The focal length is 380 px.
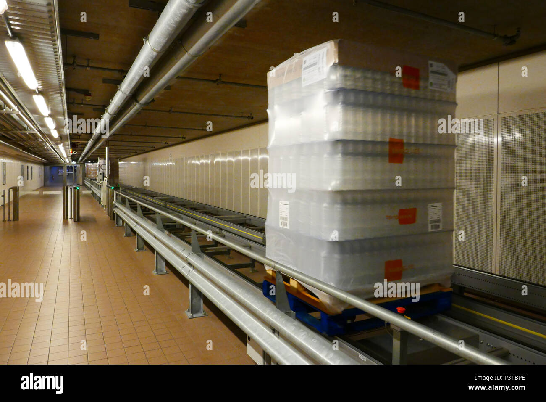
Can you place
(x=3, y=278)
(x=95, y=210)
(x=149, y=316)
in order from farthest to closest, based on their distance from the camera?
(x=95, y=210), (x=3, y=278), (x=149, y=316)

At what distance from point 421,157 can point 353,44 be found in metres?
0.94

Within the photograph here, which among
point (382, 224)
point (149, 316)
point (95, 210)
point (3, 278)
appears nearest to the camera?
point (382, 224)

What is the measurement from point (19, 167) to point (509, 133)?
28011mm

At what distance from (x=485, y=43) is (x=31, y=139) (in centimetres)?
1731

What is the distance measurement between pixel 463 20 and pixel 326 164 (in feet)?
10.7

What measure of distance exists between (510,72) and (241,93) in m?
4.96

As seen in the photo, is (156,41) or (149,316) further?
(149,316)

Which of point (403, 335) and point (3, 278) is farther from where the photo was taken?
point (3, 278)

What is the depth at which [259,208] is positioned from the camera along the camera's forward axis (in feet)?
35.3

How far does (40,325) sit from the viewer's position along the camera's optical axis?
438cm

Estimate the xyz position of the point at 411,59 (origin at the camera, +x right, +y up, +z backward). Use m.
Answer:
(0.98, 0.99, -2.65)

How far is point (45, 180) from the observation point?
161ft

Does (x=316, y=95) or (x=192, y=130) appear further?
(x=192, y=130)

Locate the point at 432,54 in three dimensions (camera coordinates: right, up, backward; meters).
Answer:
(2.29, 2.11, -5.40)

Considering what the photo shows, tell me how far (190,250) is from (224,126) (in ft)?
28.0

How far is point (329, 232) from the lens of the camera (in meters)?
2.43

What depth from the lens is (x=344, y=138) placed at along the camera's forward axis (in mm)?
2369

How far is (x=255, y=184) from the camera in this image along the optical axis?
1095cm

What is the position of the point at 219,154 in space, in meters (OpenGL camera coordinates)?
(-1.96, 1.72, -13.78)

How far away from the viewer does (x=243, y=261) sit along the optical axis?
7977 millimetres

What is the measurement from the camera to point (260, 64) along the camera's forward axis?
20.2 feet

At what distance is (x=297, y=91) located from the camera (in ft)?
8.89
